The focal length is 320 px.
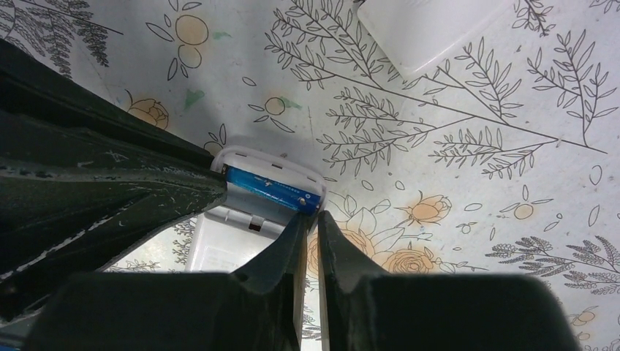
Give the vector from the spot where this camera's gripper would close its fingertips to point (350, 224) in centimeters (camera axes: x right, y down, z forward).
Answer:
(2.0, 0.5, 1.6)

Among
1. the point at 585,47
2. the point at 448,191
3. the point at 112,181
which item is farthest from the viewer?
the point at 448,191

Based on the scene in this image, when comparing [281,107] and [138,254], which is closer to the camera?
[281,107]

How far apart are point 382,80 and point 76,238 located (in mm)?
122

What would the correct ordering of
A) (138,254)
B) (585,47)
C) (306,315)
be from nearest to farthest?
1. (585,47)
2. (138,254)
3. (306,315)

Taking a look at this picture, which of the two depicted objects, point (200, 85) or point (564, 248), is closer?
point (200, 85)

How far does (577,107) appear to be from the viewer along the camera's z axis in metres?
0.131

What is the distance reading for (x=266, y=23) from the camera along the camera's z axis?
120mm

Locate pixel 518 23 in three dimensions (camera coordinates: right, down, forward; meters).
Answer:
(0.076, -0.058, 0.116)

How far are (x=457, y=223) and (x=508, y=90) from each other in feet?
0.224

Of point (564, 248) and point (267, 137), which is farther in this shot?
point (564, 248)

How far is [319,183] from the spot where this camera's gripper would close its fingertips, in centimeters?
1.7

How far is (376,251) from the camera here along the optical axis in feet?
0.569

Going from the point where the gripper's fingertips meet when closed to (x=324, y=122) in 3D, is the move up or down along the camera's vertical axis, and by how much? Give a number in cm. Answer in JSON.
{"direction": "up", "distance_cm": 4.3}

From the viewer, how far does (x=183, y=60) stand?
0.419ft

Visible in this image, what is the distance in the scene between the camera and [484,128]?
13.7 centimetres

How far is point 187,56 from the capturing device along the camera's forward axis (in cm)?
12.7

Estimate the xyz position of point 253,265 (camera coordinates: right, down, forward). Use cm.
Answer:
(-1.6, 2.3, 8.4)

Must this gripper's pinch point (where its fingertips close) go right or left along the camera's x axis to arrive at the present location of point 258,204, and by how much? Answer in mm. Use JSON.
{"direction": "left", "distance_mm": 26}

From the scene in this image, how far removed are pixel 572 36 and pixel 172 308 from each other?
0.511 feet

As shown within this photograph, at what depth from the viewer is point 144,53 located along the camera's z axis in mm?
127

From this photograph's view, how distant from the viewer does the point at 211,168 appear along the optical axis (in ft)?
0.462

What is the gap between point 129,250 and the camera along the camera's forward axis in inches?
4.66

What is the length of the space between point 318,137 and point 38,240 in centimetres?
10.3

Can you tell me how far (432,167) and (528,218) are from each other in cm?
6.0

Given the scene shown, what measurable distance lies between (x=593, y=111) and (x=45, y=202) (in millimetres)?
200

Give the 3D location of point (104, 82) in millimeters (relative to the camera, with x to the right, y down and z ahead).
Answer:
(-89, -41, 133)
